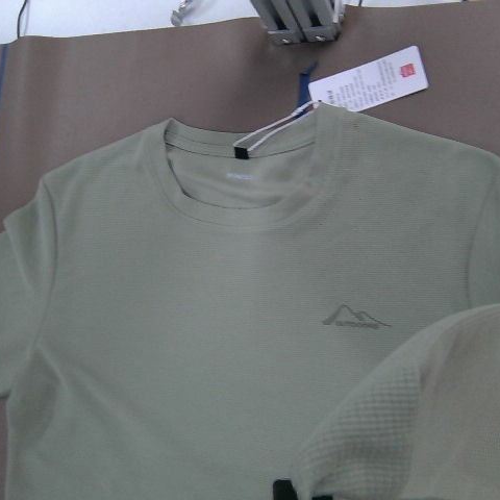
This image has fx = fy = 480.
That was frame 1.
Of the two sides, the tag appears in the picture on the right.
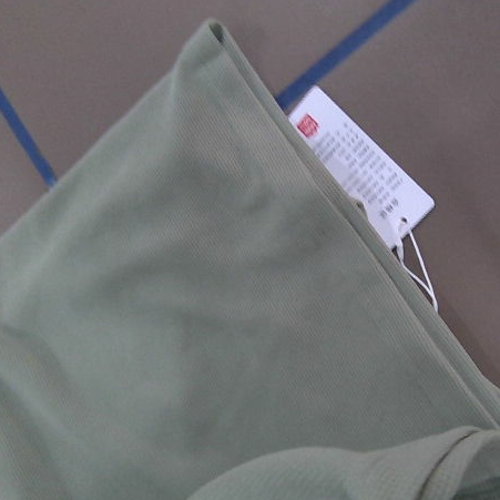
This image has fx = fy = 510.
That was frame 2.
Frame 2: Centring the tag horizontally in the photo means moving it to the left.
